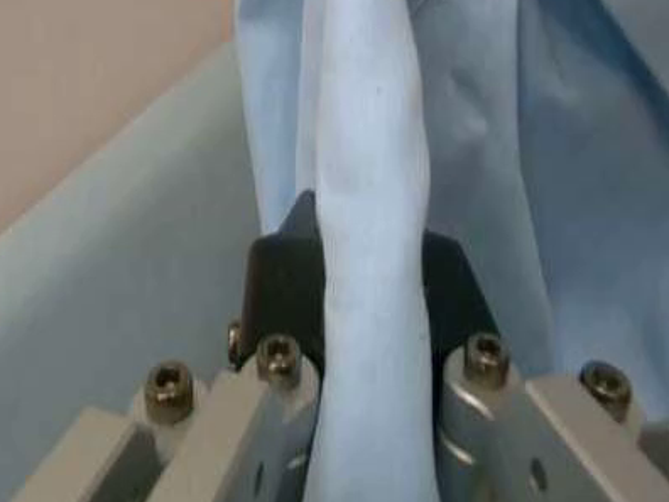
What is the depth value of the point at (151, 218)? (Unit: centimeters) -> 55.0 cm or so.
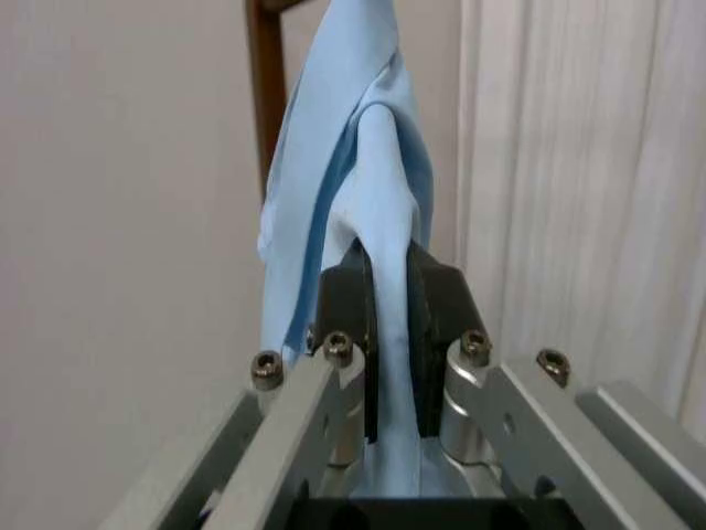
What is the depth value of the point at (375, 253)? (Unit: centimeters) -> 12.4 cm or so.
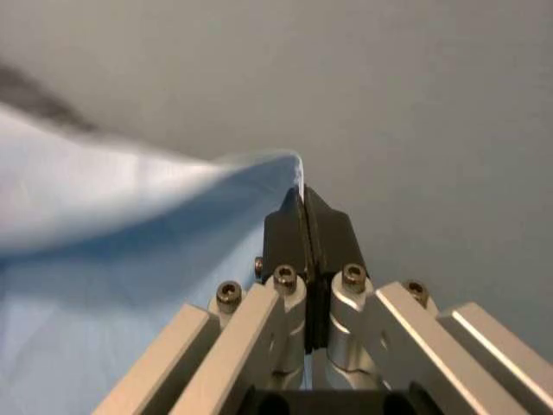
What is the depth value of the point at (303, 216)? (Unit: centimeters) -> 12.0 cm or so.
